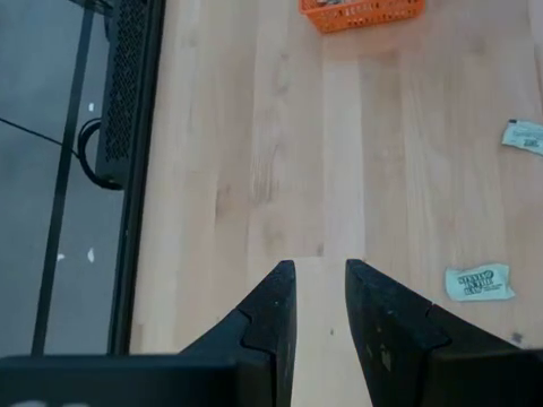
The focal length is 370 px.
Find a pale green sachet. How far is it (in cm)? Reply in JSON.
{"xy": [475, 284], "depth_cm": 36.3}
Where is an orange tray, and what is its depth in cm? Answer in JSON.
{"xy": [334, 20], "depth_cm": 44.6}
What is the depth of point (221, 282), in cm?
44.9
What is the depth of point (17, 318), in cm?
162.6
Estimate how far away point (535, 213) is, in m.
0.363
